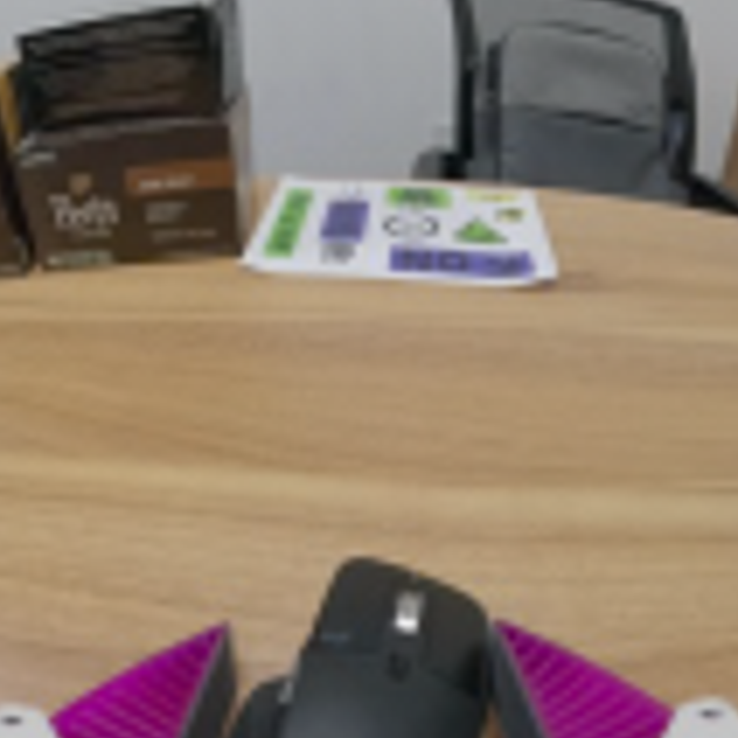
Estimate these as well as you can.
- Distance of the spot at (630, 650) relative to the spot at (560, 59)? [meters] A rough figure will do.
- About 0.78 m
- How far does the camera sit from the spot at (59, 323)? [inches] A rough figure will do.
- About 13 in
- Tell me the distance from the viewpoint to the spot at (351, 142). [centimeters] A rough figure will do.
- About 154 cm
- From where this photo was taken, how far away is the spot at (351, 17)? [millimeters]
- About 1316 mm
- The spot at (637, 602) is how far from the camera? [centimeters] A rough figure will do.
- About 21 cm
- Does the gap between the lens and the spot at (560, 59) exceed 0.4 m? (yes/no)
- Yes
